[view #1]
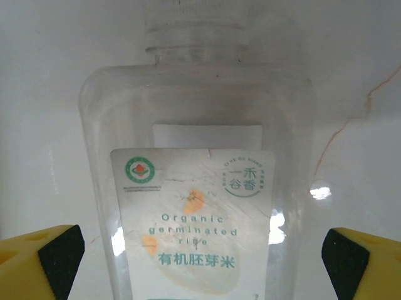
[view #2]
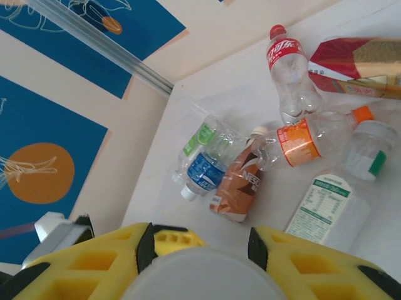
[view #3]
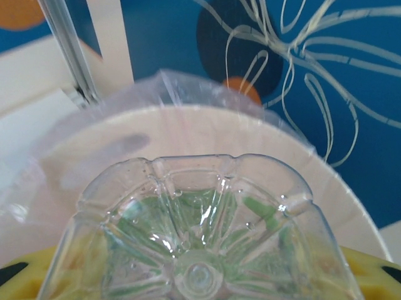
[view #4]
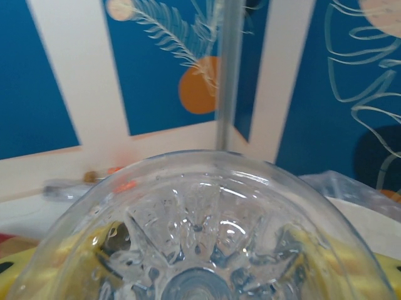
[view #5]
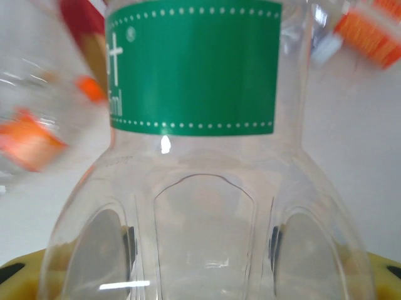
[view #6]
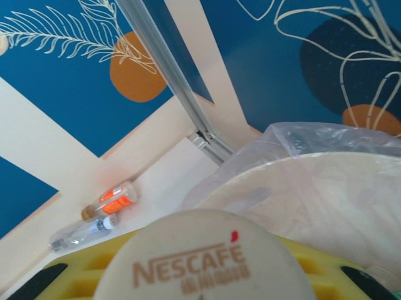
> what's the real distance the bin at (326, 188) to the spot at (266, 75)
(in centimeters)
16.1cm
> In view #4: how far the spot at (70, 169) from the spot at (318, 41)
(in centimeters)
64.2cm
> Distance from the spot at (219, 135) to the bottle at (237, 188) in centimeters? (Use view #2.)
11.6cm
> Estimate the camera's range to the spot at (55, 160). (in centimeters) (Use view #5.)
28.7cm
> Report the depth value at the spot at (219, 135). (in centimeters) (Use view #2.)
44.7cm
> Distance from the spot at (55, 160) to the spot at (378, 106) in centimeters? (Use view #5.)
39.9cm
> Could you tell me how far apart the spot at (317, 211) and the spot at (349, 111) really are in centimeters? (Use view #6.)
10.3cm
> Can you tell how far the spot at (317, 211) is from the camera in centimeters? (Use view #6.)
24.4cm
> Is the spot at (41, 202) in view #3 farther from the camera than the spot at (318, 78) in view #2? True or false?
false
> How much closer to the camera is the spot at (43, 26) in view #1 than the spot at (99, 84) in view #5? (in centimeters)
13.1cm
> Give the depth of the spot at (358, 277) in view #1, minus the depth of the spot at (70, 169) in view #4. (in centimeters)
-59.0cm
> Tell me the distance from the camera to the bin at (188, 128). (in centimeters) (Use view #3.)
23.2cm
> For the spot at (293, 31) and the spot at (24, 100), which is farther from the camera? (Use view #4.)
the spot at (24, 100)
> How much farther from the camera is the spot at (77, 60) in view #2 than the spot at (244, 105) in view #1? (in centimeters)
58.5cm
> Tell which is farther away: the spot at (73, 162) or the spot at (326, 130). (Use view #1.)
the spot at (73, 162)
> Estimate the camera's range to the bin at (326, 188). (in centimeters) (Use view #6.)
21.6cm
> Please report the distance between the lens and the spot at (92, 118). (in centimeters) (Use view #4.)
60.2cm
